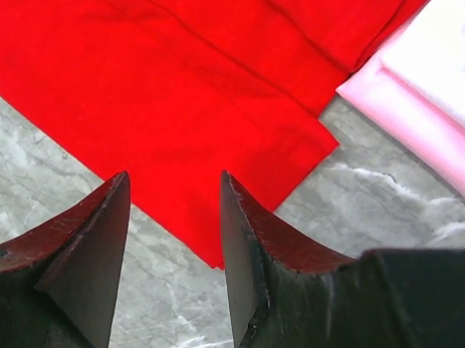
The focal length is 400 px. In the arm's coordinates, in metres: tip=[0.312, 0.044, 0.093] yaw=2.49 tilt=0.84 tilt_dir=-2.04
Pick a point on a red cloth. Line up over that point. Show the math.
Red cloth: pixel (96, 65)
Where the gripper would land: (207, 159)
Error right in the picture ≈ -0.066 m
Error up in the picture ≈ 0.055 m
Picture right, in the arm's axes = (cos(yaw), sin(yaw)) = (cos(2.49), sin(2.49)) = (-0.795, 0.606)
Picture up, in the arm's axes = (-sin(yaw), cos(yaw)) = (-0.606, -0.795)
Move = error right * picture right + error up * picture up = -0.066 * (-0.795, 0.606) + 0.055 * (-0.606, -0.795) = (0.019, -0.084) m
New position = tip + move = (0.312, 0.044) + (0.019, -0.084) = (0.331, -0.040) m
Length of the move = sqrt(0.019^2 + (-0.084)^2) = 0.086 m
Already lined up (within 0.02 m)? 0.086 >= 0.02, so no
